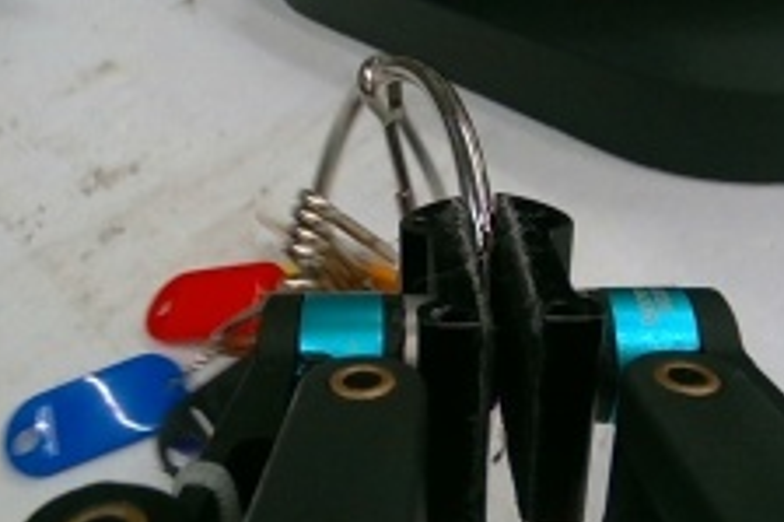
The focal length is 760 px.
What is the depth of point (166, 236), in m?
0.234
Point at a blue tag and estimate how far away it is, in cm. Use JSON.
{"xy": [103, 411], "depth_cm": 19.0}
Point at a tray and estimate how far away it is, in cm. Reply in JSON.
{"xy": [750, 68], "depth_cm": 23.1}
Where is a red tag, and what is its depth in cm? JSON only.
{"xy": [204, 296], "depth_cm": 20.5}
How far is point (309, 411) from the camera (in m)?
0.070
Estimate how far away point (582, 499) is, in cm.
9.2
